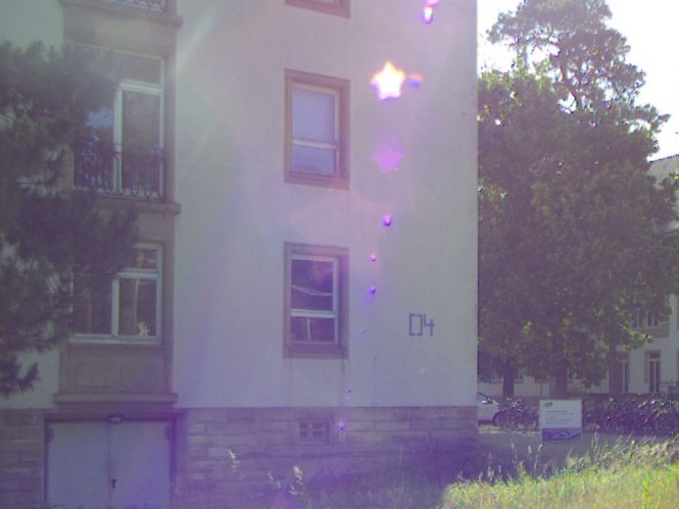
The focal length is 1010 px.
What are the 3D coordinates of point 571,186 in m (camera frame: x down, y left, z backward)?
(-2.16, -7.76, -33.97)

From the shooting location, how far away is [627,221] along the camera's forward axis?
114 feet

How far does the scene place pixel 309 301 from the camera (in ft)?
79.9

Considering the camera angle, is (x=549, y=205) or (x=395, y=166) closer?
(x=395, y=166)

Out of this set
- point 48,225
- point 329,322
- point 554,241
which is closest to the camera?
point 48,225

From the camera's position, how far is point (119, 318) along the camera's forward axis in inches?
879

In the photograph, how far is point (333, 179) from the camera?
70.2 ft

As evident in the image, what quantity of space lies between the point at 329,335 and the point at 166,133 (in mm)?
5165

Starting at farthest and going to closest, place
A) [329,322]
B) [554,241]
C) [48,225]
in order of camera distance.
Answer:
[554,241]
[329,322]
[48,225]

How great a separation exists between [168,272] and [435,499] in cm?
1067

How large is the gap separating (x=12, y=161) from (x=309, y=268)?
49.7 ft

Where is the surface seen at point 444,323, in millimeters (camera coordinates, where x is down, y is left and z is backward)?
(1524, -2376, -22552)

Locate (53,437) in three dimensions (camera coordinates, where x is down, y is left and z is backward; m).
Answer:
(3.22, 5.23, -18.28)

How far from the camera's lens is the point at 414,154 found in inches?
886

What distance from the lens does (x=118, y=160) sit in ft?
74.2

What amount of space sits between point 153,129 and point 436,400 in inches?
325

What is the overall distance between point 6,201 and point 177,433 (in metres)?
9.32

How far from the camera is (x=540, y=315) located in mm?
34214

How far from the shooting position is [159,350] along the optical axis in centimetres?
1910

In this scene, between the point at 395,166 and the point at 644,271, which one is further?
the point at 644,271

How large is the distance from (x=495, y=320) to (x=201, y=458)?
17.8 meters

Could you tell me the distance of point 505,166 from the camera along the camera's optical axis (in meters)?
39.3
